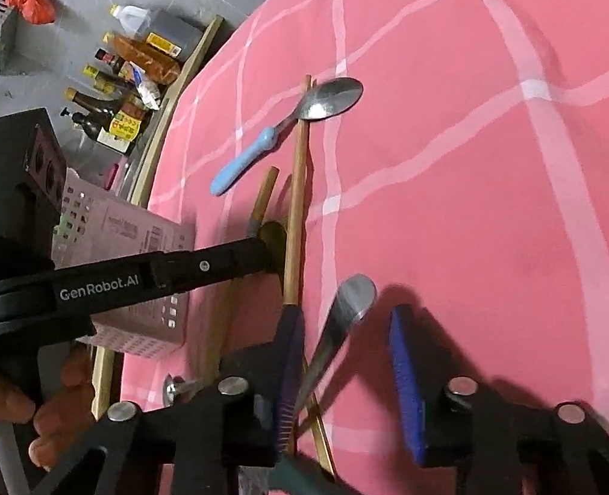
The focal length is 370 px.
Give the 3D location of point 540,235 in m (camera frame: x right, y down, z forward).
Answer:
(0.054, -0.002, 0.073)

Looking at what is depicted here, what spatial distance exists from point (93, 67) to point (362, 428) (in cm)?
117.2

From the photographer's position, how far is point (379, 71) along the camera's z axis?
0.476 feet

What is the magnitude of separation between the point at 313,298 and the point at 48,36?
3.947 feet

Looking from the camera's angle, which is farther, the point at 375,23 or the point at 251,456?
the point at 375,23

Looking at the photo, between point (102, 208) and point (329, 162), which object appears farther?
point (102, 208)

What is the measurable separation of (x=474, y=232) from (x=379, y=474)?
7.2cm

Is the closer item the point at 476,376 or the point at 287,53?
the point at 476,376

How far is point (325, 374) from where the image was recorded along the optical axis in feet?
0.385

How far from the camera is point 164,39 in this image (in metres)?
0.714

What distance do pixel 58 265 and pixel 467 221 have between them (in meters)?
0.237

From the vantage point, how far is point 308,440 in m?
0.114

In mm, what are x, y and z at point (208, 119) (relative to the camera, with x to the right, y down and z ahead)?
(-85, -109, 301)

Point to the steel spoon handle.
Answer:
(343, 327)

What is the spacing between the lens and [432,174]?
106 mm

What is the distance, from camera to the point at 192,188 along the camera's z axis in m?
0.287

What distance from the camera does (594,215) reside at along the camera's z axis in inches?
2.47

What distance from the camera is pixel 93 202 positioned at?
0.243 m
